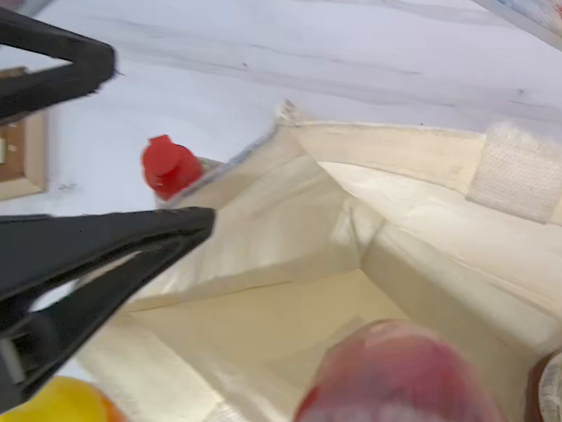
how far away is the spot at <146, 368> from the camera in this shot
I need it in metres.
approx. 0.235 m
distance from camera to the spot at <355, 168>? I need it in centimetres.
approx. 19.9 cm
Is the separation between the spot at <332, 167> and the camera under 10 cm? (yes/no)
no
